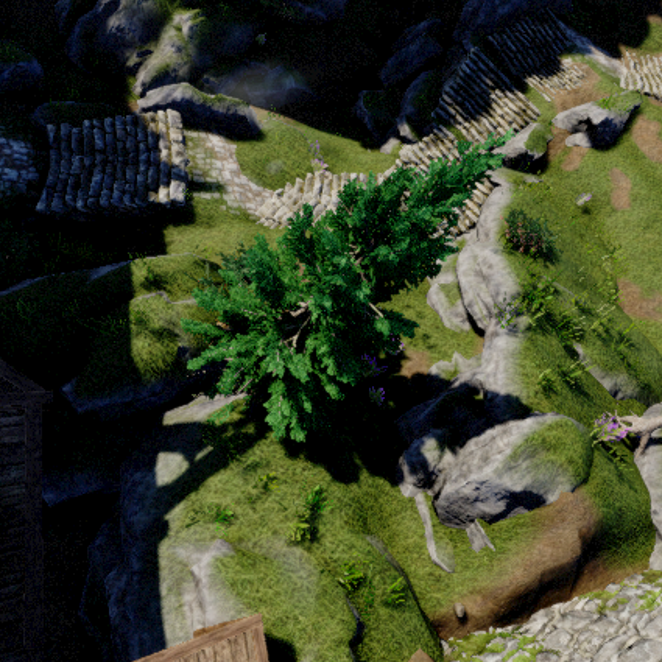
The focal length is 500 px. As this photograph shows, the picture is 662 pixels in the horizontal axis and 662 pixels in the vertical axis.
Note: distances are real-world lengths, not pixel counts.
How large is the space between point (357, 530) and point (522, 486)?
3.37m

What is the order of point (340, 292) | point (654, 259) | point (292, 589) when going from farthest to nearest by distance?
point (654, 259) → point (292, 589) → point (340, 292)

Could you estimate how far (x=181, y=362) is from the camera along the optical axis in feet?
39.2

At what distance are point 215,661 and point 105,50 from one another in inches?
805

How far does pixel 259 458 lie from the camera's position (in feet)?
35.3

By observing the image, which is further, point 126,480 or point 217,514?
point 126,480

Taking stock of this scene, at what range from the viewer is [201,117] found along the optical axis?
55.4 feet

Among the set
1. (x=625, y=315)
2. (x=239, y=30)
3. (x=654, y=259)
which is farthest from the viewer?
(x=239, y=30)

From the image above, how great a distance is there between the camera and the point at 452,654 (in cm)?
956

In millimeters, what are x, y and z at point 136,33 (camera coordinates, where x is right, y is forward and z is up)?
(-7569, 18814, 11667)

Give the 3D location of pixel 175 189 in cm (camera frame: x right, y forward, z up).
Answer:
(-469, 1504, 436)

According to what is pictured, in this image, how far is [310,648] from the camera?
28.6 feet

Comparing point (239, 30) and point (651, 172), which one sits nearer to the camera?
point (651, 172)

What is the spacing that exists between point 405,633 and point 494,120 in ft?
60.5

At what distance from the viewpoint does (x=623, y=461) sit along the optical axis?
1119cm

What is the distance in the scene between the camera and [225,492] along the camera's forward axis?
10.4 metres

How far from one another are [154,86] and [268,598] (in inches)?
719

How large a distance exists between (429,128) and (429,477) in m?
14.1

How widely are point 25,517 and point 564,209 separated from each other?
725 inches

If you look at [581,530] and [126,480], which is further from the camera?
[126,480]

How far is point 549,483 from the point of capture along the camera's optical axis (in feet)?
31.7

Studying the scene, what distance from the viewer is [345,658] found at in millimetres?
8705

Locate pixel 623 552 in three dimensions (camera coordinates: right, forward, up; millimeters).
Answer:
(5860, 10105, -4348)
